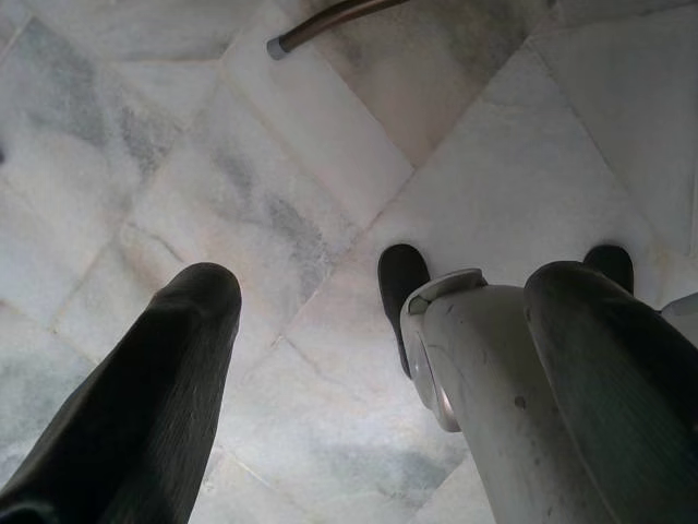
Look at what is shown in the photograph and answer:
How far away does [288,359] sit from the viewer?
24.37 inches

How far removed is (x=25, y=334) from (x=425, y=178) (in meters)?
0.602

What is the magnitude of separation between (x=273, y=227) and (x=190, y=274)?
0.516m

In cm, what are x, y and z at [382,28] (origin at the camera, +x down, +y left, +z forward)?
(-30.1, -3.7, 58.0)

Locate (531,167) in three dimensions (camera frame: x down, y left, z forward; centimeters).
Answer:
(-12.2, -23.4, 58.8)

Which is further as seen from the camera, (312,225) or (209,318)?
(312,225)

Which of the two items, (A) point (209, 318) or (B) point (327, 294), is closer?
(A) point (209, 318)

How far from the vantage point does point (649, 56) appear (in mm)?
576

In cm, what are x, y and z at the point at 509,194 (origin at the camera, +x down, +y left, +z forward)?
(-8.7, -20.7, 59.1)

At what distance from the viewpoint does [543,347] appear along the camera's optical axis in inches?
3.79

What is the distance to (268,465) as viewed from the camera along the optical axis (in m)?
0.632

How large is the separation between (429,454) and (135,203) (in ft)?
1.756

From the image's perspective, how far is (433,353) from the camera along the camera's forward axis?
0.244 meters

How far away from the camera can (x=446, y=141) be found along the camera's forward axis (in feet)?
1.931

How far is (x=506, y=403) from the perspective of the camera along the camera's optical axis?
149 mm

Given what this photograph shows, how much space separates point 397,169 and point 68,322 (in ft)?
1.664

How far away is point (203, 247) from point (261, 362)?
17.8cm

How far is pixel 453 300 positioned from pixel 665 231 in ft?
1.641

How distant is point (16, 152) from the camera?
60.8 centimetres

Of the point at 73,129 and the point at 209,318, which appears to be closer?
the point at 209,318

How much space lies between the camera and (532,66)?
0.579 meters
